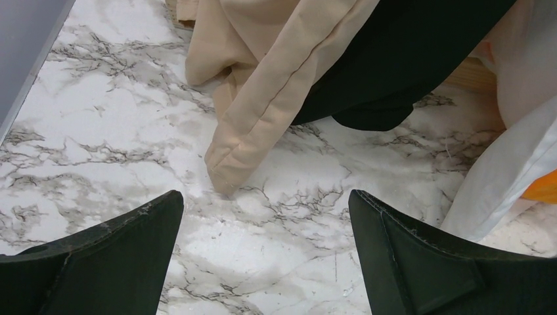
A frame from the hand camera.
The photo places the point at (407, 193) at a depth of 13.8 inches.
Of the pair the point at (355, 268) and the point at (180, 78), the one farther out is the point at (180, 78).
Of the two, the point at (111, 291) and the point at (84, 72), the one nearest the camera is the point at (111, 291).
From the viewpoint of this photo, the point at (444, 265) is 2.6 inches away.
